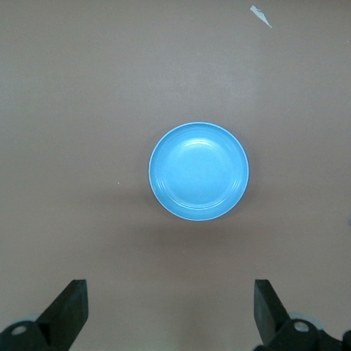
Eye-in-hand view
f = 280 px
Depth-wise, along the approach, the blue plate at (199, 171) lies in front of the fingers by 41.8 cm.
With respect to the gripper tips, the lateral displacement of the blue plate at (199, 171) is 2.9 cm right.
